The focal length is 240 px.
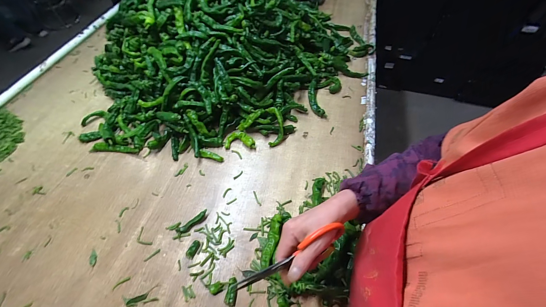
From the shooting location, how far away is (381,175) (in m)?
0.382

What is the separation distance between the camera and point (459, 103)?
186.3 centimetres

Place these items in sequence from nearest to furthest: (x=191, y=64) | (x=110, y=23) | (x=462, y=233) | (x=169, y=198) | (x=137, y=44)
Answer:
(x=462, y=233) → (x=169, y=198) → (x=191, y=64) → (x=137, y=44) → (x=110, y=23)

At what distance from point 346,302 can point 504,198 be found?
1.243 ft

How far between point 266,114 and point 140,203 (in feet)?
1.339

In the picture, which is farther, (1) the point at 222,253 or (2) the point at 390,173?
(1) the point at 222,253

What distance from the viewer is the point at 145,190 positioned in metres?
0.615

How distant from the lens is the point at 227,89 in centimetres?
67.1

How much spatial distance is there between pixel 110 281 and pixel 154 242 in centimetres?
10.8

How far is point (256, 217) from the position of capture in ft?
1.862

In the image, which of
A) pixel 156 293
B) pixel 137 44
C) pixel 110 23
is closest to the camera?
pixel 156 293

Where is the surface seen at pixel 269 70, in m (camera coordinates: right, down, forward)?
(-0.010, -0.250, 0.708)

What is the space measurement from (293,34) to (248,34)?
0.186 metres

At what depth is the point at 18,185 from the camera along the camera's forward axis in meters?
0.637

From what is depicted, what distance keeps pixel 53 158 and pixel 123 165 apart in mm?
223

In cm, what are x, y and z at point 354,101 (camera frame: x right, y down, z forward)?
(27.5, -17.7, 79.5)

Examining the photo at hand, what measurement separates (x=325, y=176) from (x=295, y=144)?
0.431 feet

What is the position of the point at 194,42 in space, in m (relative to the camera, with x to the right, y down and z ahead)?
(-0.237, -0.333, 0.708)

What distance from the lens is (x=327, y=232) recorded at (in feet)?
1.077

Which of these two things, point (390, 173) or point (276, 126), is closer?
point (390, 173)

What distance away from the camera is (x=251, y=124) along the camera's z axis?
0.691 m

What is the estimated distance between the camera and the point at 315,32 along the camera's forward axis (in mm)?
944

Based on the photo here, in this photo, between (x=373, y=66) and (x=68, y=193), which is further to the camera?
(x=373, y=66)
